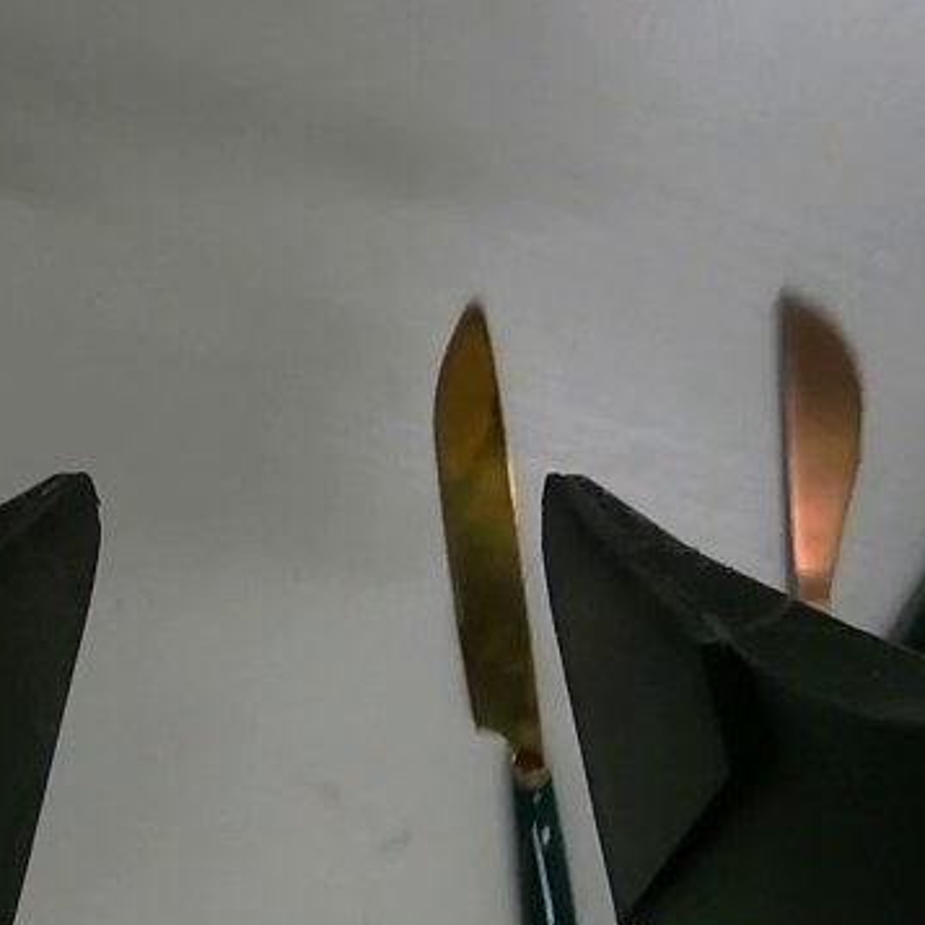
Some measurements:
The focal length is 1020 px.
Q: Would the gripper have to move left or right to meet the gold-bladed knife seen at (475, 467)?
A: right
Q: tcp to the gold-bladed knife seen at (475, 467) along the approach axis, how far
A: 1.5 inches
